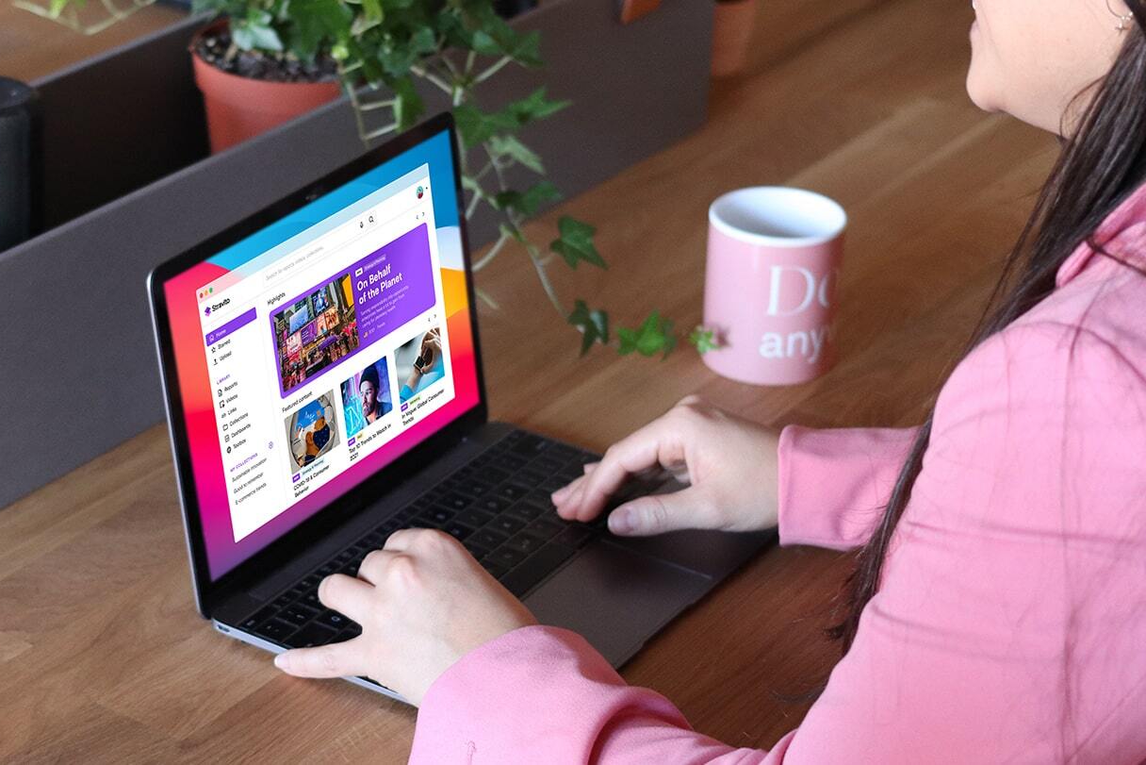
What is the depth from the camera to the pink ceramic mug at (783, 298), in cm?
118.8
